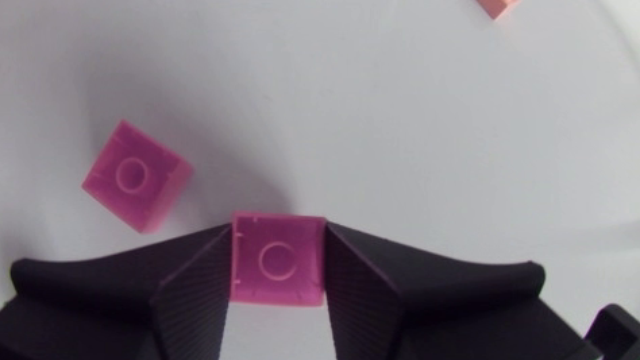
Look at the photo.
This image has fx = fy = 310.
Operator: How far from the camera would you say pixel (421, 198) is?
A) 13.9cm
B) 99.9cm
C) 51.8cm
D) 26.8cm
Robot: A
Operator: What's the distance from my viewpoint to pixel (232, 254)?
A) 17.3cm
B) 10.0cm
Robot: B
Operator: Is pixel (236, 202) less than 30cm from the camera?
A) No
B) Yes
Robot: B
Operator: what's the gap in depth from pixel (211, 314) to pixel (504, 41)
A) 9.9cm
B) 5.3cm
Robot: A
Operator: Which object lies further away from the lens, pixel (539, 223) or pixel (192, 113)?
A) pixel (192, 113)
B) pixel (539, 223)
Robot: B
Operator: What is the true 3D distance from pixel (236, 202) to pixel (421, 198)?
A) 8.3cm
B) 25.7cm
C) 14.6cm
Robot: A
